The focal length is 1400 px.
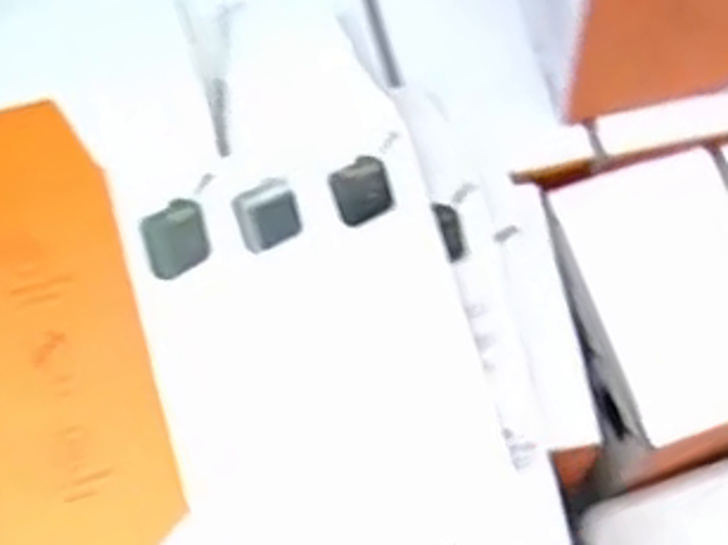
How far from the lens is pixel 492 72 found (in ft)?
1.685

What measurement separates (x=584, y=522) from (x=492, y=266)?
4.33 inches

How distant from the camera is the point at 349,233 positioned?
452 millimetres

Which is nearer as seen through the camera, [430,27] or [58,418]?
[58,418]

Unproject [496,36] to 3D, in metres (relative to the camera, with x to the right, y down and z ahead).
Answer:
(0.049, -0.087, 0.520)

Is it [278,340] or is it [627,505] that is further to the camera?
[627,505]

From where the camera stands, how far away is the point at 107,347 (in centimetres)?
43.5

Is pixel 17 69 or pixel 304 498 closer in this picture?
pixel 304 498

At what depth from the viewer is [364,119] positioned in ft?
1.531

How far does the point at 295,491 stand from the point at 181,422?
0.041 meters

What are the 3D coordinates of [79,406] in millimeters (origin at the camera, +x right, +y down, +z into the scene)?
(-87, 41, 431)

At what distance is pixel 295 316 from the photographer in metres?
0.443

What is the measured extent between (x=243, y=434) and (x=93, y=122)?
119 millimetres

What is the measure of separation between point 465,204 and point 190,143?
3.73 inches

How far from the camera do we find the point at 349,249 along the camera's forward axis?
17.71 inches

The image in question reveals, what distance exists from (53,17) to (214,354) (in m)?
0.137

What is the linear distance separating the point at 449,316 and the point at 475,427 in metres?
0.036

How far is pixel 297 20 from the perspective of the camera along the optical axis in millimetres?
501

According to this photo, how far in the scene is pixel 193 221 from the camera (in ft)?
1.483

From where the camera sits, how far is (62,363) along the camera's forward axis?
43.4cm

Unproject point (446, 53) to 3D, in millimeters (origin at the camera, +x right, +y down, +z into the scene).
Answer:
(30, -81, 516)
